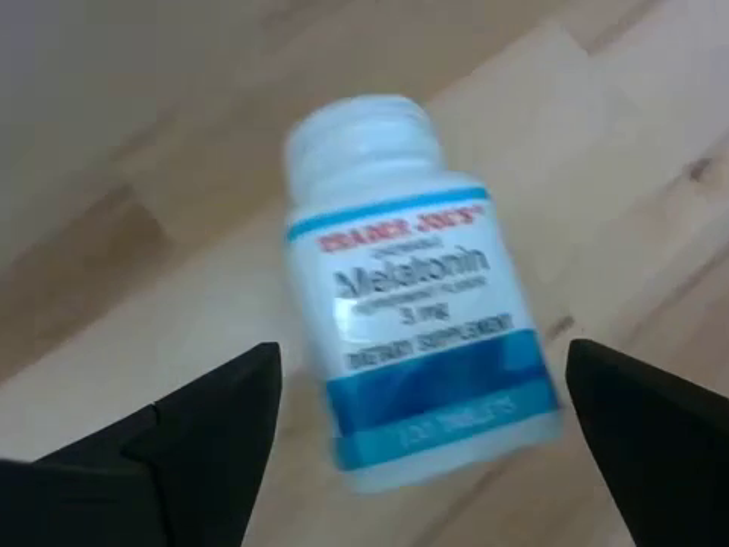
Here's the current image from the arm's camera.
So which is further, the surface at [631, 491] or the surface at [2, 98]?
The surface at [2, 98] is farther.
So which is further, the surface at [670, 389] or the surface at [720, 44]?
The surface at [720, 44] is farther.
So which is further, the surface at [356, 114] or the surface at [363, 479]?
The surface at [356, 114] is farther.
From where this photo was taken, how far away is the surface at [529, 287] in cm? A rough figure will do.
Close to 14 cm.
